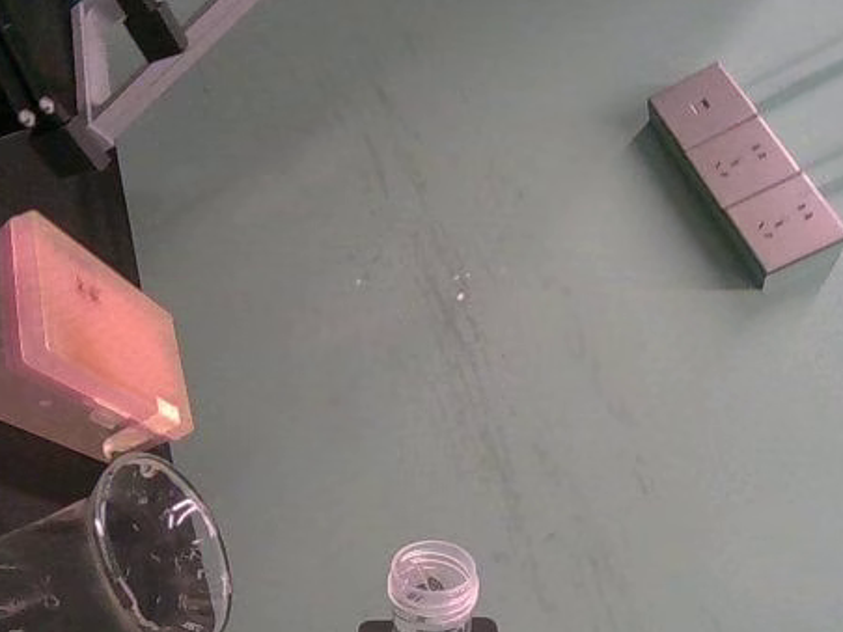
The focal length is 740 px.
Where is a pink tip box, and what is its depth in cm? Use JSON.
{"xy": [58, 347], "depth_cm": 32.3}
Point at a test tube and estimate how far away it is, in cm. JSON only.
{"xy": [431, 575], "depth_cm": 14.9}
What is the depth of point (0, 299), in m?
0.33
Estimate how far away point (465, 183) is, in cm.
92.8
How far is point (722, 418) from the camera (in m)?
0.73
